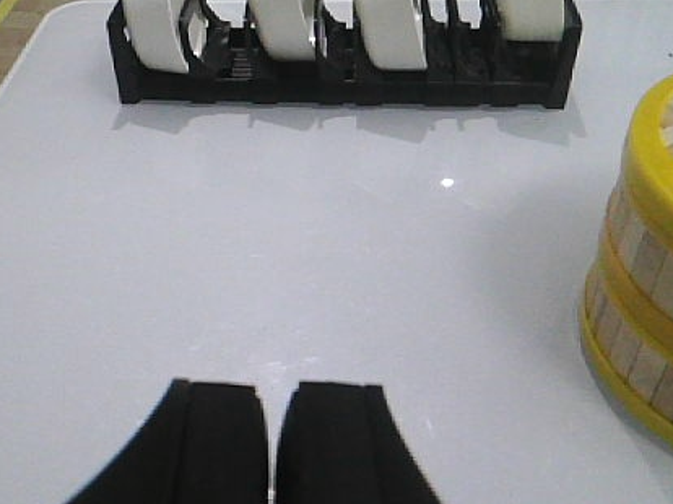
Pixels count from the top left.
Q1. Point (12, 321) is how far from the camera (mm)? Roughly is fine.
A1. 526 mm

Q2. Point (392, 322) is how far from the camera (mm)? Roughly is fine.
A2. 527 mm

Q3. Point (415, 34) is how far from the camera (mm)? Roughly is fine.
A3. 684 mm

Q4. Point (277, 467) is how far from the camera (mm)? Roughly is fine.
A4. 98 mm

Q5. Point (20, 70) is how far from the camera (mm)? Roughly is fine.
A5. 782 mm

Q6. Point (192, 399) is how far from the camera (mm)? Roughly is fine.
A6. 107 mm

